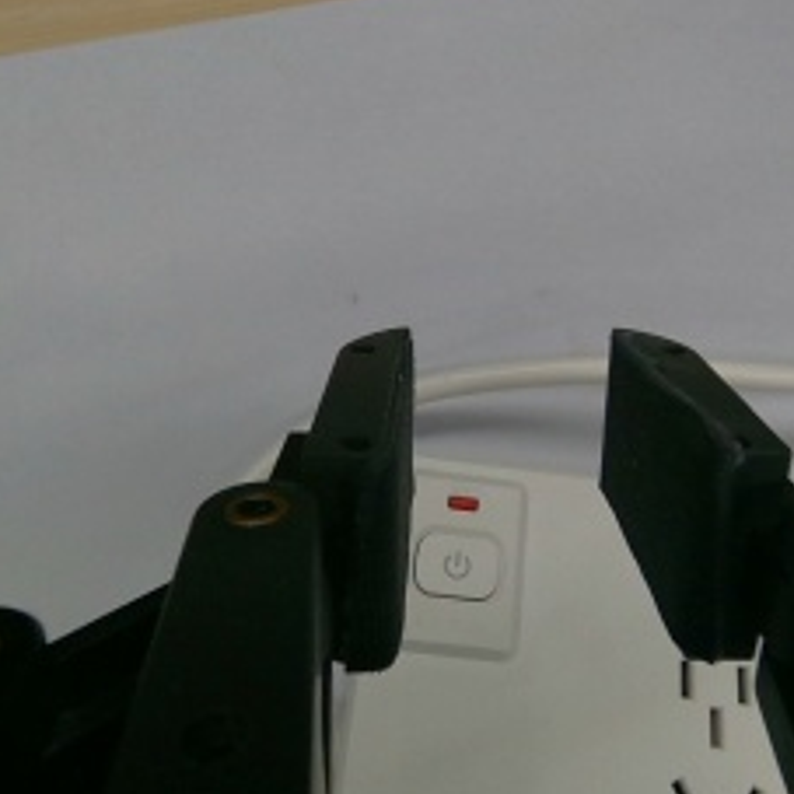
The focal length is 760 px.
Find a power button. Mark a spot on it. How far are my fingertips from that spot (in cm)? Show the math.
Where the fingertips would meet: pixel (526, 402), depth ≈ 11.2 cm
Power button: pixel (456, 571), depth ≈ 16.2 cm
Forward = object depth - fingertip depth = 16.2 - 11.2 = 5.0 cm
Right of the fingertips ≈ -1.0 cm
Down from the fingertips ≈ 3.7 cm
Total distance = √(forward² + right² + down²) = √(5.0² + (-1.0)² + 3.7²) = 6.3 cm
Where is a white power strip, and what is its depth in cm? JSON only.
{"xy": [578, 725], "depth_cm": 15.6}
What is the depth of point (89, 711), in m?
0.07
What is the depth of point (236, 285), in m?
0.21
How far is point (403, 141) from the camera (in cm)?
23.4
